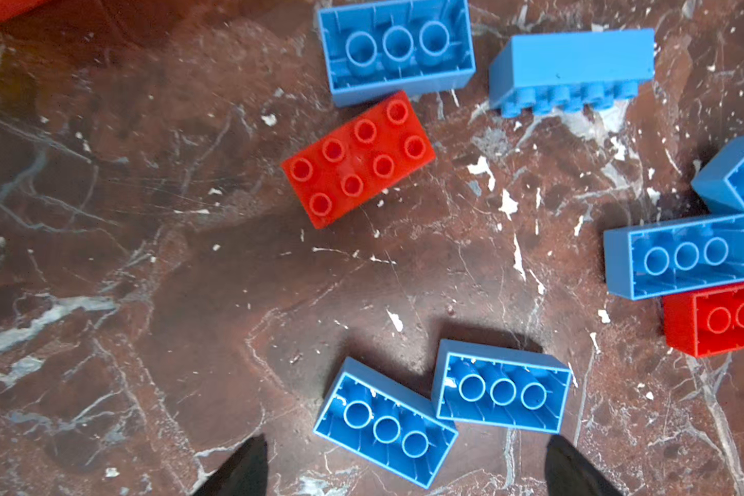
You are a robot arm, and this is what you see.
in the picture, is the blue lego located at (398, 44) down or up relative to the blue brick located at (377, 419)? up
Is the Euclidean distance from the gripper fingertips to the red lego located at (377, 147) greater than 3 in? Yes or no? Yes.
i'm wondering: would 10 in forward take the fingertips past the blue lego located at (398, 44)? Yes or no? Yes.
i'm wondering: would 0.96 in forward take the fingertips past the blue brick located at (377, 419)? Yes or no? No.
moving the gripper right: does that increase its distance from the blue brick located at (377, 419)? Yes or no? Yes.
